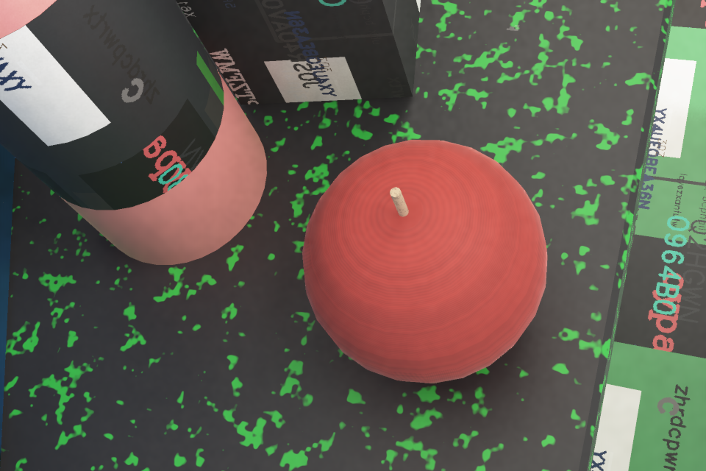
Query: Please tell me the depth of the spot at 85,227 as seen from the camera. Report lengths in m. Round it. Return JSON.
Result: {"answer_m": 0.31}
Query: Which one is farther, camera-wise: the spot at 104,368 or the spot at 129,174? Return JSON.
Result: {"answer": "spot at 104,368"}
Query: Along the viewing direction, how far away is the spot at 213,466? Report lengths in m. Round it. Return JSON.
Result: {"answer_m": 0.27}
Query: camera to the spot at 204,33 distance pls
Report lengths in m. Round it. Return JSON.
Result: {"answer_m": 0.28}
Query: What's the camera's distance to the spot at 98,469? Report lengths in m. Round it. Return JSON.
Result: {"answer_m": 0.27}
